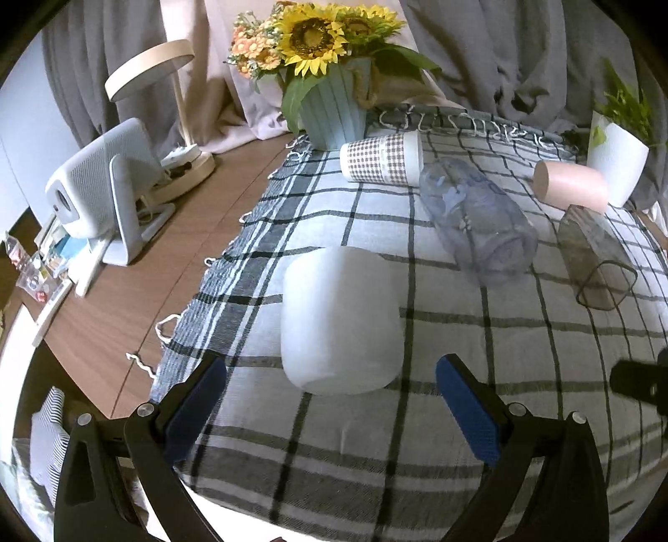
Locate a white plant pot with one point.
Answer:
[618,161]

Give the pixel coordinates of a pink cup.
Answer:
[572,188]

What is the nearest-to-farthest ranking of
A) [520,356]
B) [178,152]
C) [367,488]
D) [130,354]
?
[367,488]
[520,356]
[130,354]
[178,152]

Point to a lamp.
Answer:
(154, 63)

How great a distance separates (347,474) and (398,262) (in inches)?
6.37

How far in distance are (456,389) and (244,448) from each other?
0.13 m

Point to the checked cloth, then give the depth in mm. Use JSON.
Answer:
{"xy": [445, 445], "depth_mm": 114}

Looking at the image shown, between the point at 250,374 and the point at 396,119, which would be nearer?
the point at 250,374

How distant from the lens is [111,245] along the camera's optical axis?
0.979 ft

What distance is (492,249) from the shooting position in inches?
5.53

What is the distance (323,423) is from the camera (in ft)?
0.44

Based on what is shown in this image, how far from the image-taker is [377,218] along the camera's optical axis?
0.25 m

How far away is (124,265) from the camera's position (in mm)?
276

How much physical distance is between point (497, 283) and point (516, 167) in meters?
0.28

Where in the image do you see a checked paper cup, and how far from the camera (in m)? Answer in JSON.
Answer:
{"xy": [382, 157], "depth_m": 0.249}

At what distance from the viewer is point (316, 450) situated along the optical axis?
0.12m

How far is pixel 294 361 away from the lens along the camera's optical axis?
117 mm

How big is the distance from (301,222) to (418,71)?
38.0cm

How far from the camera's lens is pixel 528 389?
0.12 meters

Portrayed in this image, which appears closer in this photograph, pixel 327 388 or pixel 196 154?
pixel 327 388

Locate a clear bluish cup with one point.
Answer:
[476,219]

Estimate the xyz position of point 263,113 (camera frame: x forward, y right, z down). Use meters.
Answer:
(0.495, -0.160, -0.403)

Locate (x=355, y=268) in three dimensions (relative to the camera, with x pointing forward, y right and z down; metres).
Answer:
(0.124, 0.012, -0.007)
